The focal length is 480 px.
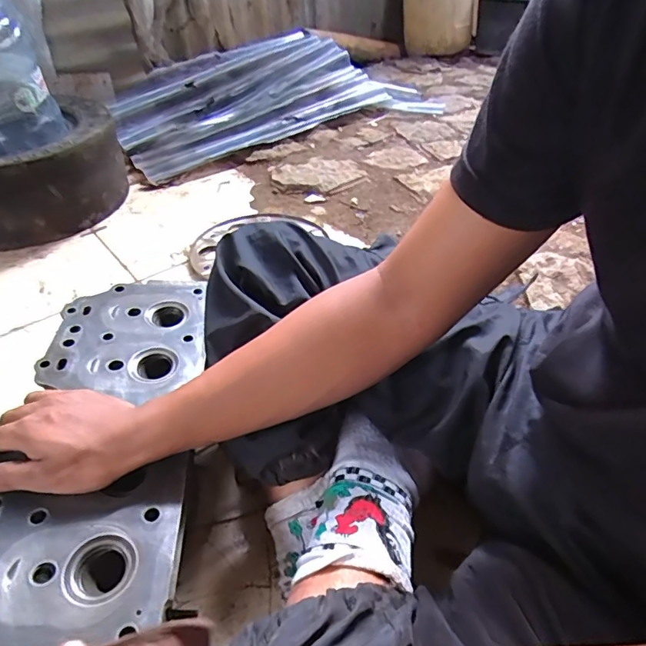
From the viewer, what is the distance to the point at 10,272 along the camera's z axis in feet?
2.982

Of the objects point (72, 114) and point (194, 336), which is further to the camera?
point (72, 114)

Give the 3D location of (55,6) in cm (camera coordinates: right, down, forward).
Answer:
(-63.9, -75.6, 115.2)

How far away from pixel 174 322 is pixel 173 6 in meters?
1.303

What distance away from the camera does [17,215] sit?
0.931 metres

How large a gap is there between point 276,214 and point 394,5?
1562mm

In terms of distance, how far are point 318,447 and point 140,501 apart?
159 mm

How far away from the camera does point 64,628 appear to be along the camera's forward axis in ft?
1.101

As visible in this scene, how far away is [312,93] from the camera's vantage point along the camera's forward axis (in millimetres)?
1491

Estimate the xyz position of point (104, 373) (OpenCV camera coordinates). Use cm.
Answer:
(-23.1, 5.3, 50.8)

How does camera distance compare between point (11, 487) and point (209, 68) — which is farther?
point (209, 68)

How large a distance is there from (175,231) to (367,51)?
139.8 centimetres

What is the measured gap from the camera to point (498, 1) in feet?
6.897

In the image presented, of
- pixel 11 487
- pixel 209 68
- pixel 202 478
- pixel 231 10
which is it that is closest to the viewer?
pixel 11 487

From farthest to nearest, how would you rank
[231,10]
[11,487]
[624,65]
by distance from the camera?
[231,10] > [11,487] > [624,65]

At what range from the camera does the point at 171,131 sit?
1357 millimetres

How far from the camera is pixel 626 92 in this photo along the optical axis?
0.791 feet

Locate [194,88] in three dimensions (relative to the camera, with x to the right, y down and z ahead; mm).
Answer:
(-388, -705, 1451)

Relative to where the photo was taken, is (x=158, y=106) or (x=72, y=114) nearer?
(x=72, y=114)

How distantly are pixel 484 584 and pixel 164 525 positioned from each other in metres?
0.252

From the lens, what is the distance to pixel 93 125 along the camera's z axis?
3.307 feet

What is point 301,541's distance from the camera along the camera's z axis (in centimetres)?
44.1

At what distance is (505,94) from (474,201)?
0.223 feet
